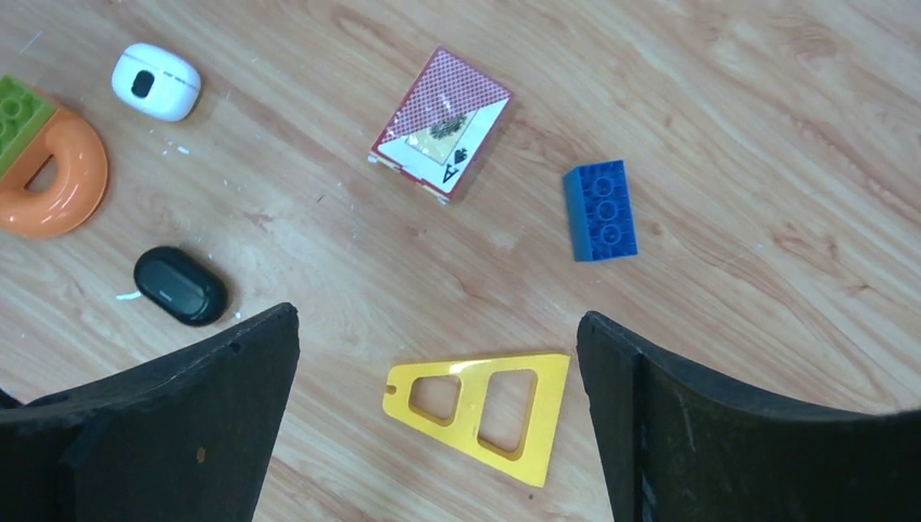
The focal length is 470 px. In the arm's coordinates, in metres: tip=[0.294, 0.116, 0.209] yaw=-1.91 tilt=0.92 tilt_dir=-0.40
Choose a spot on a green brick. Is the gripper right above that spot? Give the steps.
Green brick: pixel (27, 109)
Going straight down, the gripper lands at: (432, 294)
Error right in the image ~ -0.267 m
Error up in the image ~ 0.124 m
Image right, in the arm's axes = (cos(yaw), sin(yaw)) = (cos(-1.91), sin(-1.91)) = (-0.333, -0.943)
Image up, in the arm's axes = (-sin(yaw), cos(yaw)) = (0.943, -0.333)
Move = error right * image right + error up * image up = -0.267 * (-0.333, -0.943) + 0.124 * (0.943, -0.333) = (0.206, 0.210) m
New position = tip + move = (0.294, 0.116) + (0.206, 0.210) = (0.500, 0.326) m
Length of the move = sqrt(0.206**2 + 0.210**2) = 0.294 m
Lined up (within 0.02 m)? 0.294 >= 0.02, so no
